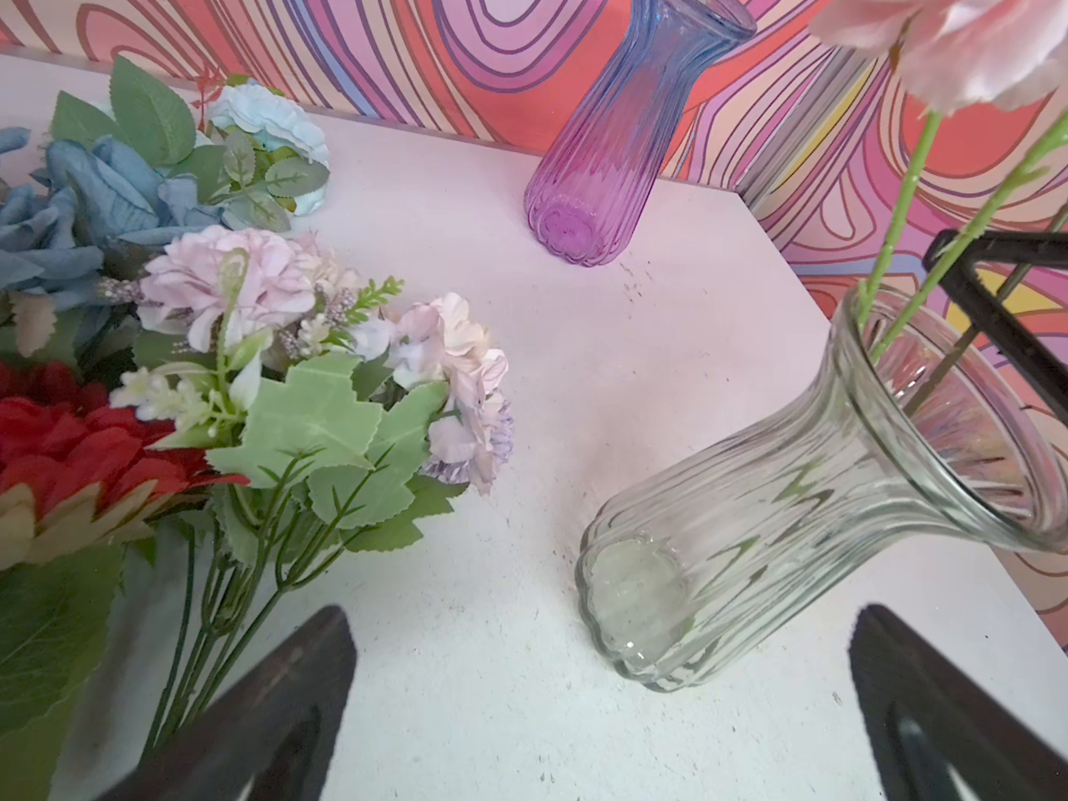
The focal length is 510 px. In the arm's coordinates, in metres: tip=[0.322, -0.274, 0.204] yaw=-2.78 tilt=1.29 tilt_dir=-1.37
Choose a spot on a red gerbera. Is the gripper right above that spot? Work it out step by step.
Red gerbera: at (7, 473)
Where the gripper would land: (377, 784)
Offset right in the picture ≈ -0.119 m
Offset up in the picture ≈ 0.034 m
Picture right, in the arm's axes = (cos(yaw), sin(yaw)) = (cos(-2.78), sin(-2.78)) = (-0.935, -0.354)
Picture up, in the arm's axes = (-sin(yaw), cos(yaw)) = (0.354, -0.935)
Move = offset right × picture right + offset up × picture up = -0.119 × (-0.935, -0.354) + 0.034 × (0.354, -0.935) = (0.123, 0.010) m
New position = tip + move = (0.322, -0.274) + (0.123, 0.010) = (0.445, -0.264) m
Length of the move = √(0.123² + 0.010²) = 0.123 m
Lined up (within 0.02 m)? 0.123 ≥ 0.02, so no
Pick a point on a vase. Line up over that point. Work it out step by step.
Vase: at (589, 188)
Where the gripper would land: (377, 784)
Offset right in the picture ≈ 0.051 m
Offset up in the picture ≈ 0.363 m
Picture right, in the arm's axes = (cos(yaw), sin(yaw)) = (cos(-2.78), sin(-2.78)) = (-0.935, -0.354)
Picture up, in the arm's axes = (-sin(yaw), cos(yaw)) = (0.354, -0.935)
Move = offset right × picture right + offset up × picture up = 0.051 × (-0.935, -0.354) + 0.363 × (0.354, -0.935) = (0.081, -0.357) m
New position = tip + move = (0.322, -0.274) + (0.081, -0.357) = (0.403, -0.631) m
Length of the move = √(0.081² + (-0.357)²) = 0.366 m
Lined up before moving (within 0.02 m)? 0.366 ≥ 0.02, so no
